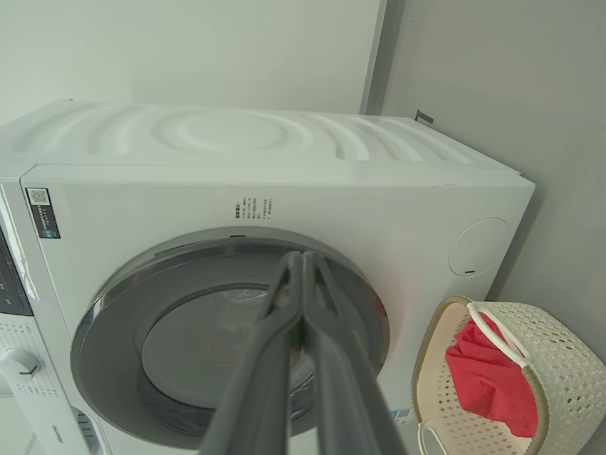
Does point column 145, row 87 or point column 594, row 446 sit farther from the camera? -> Point column 145, row 87.
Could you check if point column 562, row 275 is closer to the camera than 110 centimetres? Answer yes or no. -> Yes.
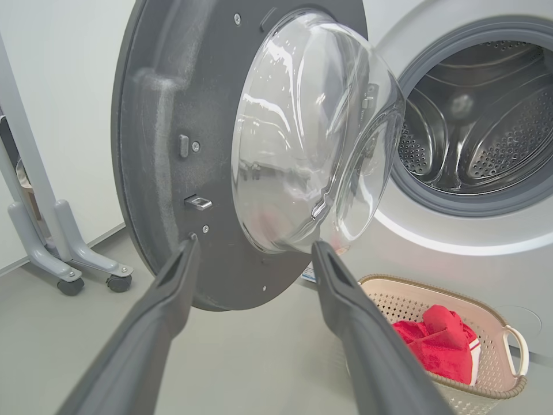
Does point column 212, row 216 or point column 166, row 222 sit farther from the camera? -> Point column 212, row 216.
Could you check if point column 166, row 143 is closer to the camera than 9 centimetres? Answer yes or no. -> No.
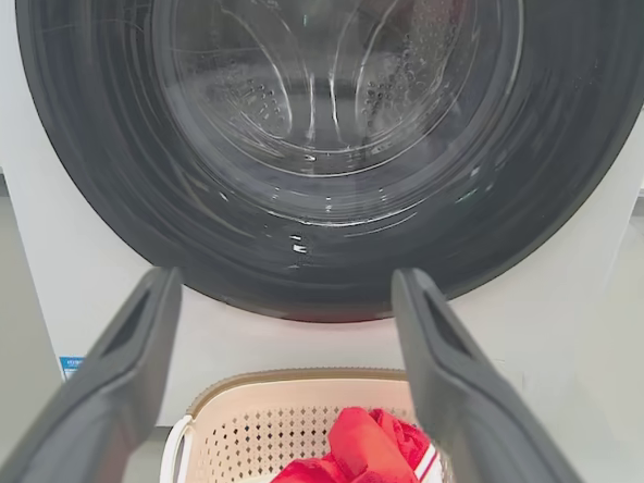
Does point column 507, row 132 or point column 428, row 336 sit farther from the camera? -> Point column 507, row 132.
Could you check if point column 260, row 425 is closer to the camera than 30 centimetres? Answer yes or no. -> No.
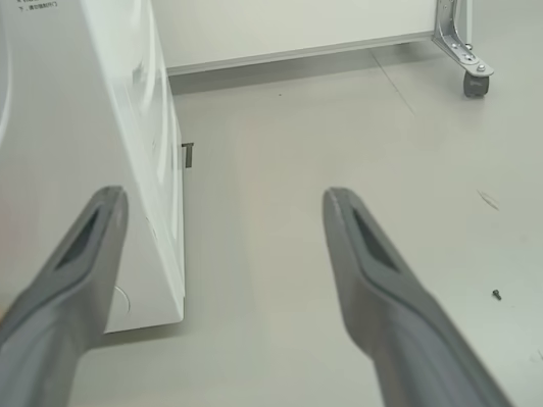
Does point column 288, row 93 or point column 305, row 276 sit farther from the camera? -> Point column 288, row 93.
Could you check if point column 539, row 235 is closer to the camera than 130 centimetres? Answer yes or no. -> Yes.
